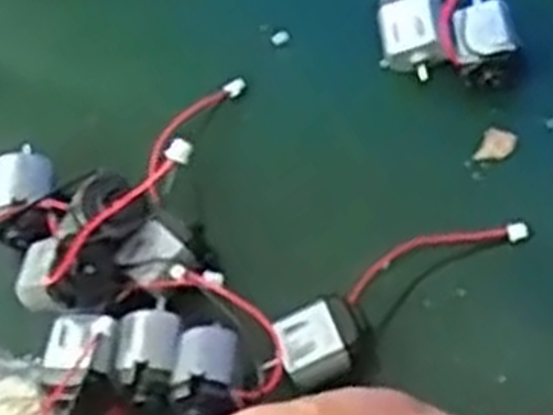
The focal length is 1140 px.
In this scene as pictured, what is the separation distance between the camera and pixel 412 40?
32.6 centimetres

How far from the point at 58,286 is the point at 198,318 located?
0.035m

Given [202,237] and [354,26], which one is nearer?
[202,237]

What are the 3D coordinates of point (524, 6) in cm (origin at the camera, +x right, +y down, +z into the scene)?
(7.5, -6.1, 34.2)

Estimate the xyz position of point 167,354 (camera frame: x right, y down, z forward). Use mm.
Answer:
(-27, 37, 289)

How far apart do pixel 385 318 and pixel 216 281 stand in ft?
0.153

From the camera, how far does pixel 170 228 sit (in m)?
0.301

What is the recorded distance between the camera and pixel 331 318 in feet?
0.945

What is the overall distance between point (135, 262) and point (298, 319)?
4.7 centimetres

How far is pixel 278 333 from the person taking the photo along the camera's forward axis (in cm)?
29.1

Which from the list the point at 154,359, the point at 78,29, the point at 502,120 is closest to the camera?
the point at 154,359

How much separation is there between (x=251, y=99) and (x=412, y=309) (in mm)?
83

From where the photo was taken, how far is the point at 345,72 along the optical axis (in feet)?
1.114

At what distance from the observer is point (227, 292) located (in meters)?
0.297

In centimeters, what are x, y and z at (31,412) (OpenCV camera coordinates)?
(-6.4, 5.4, 30.1)

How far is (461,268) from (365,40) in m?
0.078

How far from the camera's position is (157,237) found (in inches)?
11.93

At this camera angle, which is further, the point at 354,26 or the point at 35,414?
the point at 354,26

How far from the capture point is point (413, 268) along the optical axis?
31.0cm

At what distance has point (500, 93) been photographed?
33.0cm

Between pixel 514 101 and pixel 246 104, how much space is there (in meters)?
0.079

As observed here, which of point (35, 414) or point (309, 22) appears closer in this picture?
point (35, 414)

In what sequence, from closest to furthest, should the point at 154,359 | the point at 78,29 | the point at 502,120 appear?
the point at 154,359
the point at 502,120
the point at 78,29
